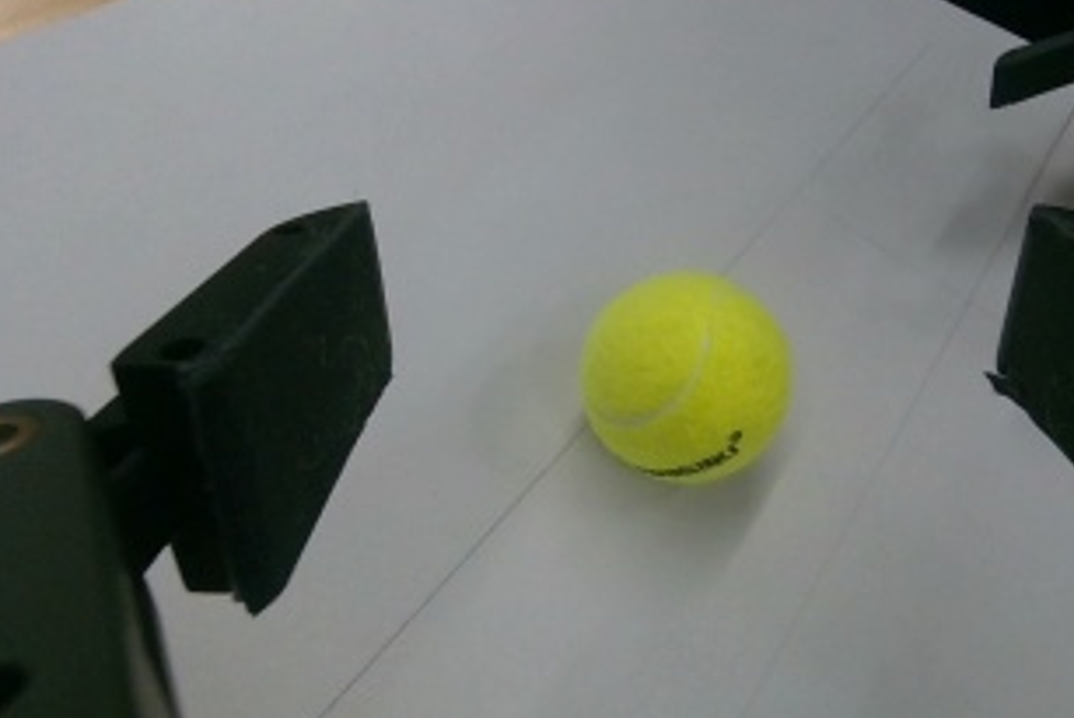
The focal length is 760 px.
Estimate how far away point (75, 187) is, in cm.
27.8
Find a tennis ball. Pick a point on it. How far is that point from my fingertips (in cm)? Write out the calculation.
Where the fingertips would meet: at (679, 278), depth ~ 10.8 cm
Tennis ball: at (687, 355), depth ~ 21.5 cm
Forward = object depth - fingertip depth = 21.5 - 10.8 = 10.7 cm
Right of the fingertips ~ 0.7 cm
Down from the fingertips ~ 1.7 cm
Distance = sqrt(forward**2 + right**2 + down**2) = sqrt(10.7**2 + 0.7**2 + 1.7**2) = 10.9 cm
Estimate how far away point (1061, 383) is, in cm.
9.1
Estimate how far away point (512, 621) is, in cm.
22.0
